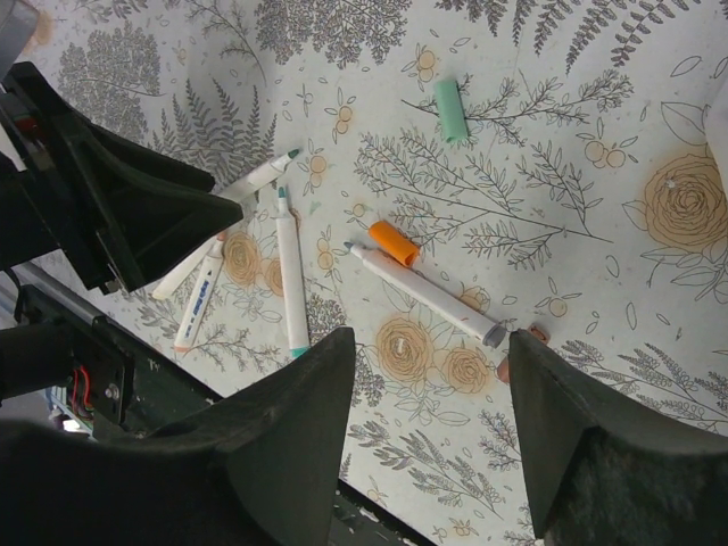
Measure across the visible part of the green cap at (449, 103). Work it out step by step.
Real span ≈ 3.5 cm
Edge pixels: (444, 78), (457, 141)
Apparent span = √((457 - 444)² + (141 - 78)²) = 64 px
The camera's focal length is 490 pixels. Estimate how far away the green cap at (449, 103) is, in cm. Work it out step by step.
Depth = focal length × real span / apparent span = 490 × 3.5 / 64 = 26.8 cm
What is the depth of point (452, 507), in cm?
29.2
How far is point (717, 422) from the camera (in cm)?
21.7
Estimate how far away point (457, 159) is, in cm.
26.4
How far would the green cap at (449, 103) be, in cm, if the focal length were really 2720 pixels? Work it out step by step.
Depth = focal length × real span / apparent span = 2720 × 3.5 / 64 = 148.8 cm
